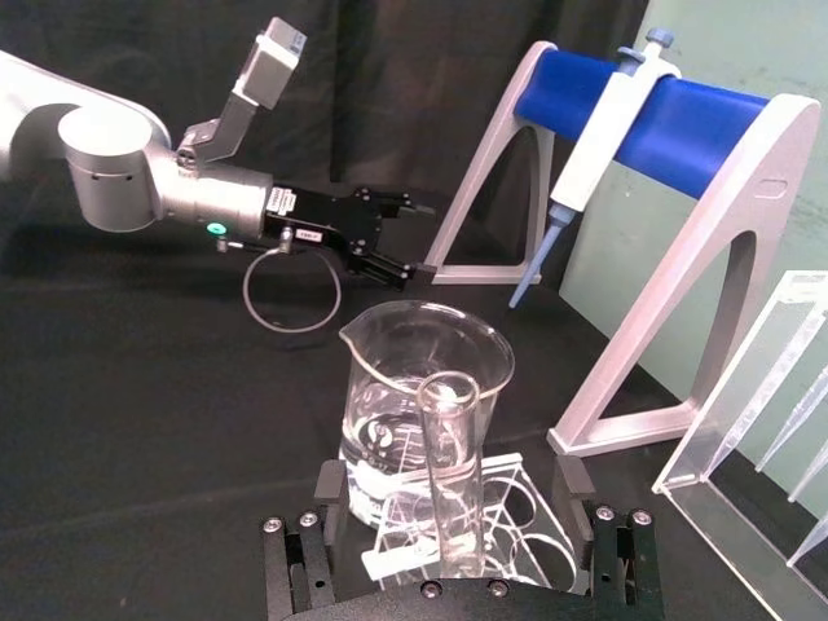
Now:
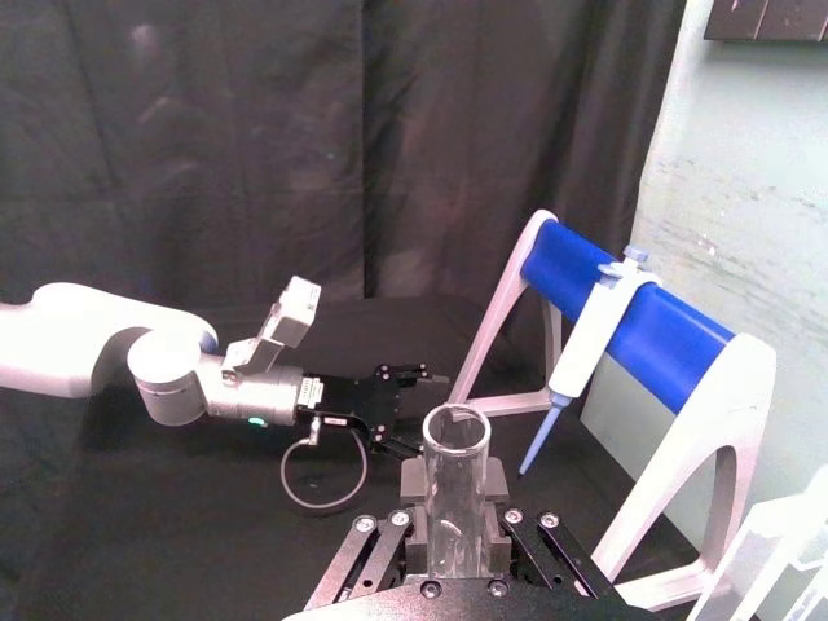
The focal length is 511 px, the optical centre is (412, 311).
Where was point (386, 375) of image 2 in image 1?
[366, 197]
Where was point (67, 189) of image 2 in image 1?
out of view
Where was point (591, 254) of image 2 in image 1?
[599, 69]
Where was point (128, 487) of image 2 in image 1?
[57, 310]
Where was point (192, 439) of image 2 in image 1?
[135, 275]
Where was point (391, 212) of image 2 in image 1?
[364, 85]
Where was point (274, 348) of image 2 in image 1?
[246, 111]
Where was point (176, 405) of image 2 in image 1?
[120, 202]
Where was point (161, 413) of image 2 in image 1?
[100, 211]
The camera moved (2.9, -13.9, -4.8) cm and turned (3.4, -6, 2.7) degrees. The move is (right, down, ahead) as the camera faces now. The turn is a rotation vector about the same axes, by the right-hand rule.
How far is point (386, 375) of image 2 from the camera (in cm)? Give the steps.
Match in image 1: (366, 197)
Lens distortion: small
Without the rotation = (366, 197) rotated by (-3.4, 6, -2.7) degrees = (415, 230)
Disparity in y = 230 − 375 = -145 px
Pixels from centre = 230 − 311 = -81 px
Depth = (focal length × move down − pixels from centre × move ahead) / disparity = (511 × (-13.9) − (-81) × (-4.8)) / (-145) = (-7102.9 − 388.8) / (-145) = -7491.7 / (-145) = 51.7 cm
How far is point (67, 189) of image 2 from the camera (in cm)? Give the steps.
Match in image 1: out of view, so can't triangulate
Estimated depth ≈ 72.7 cm
